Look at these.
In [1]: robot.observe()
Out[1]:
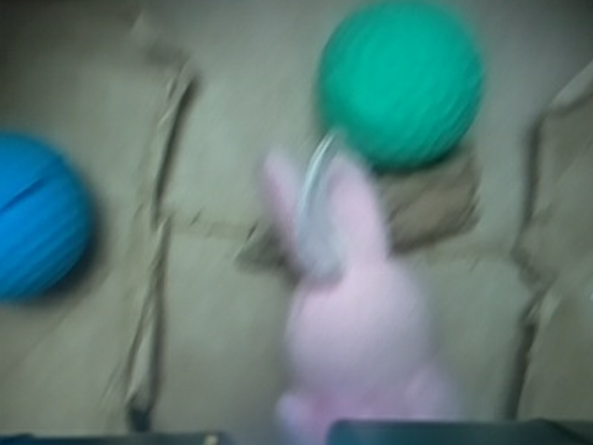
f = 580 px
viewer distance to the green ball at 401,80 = 13.1 centimetres
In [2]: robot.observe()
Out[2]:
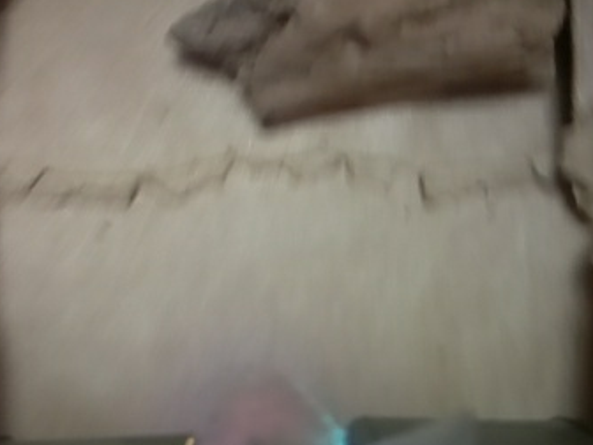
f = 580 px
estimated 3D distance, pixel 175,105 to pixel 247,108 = 1.2 centimetres
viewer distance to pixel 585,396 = 10.4 centimetres
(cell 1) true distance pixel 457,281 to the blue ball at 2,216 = 11.9 centimetres
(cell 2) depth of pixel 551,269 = 10.5 centimetres
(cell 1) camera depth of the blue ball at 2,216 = 13.0 centimetres
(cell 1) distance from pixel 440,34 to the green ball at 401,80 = 1.4 centimetres
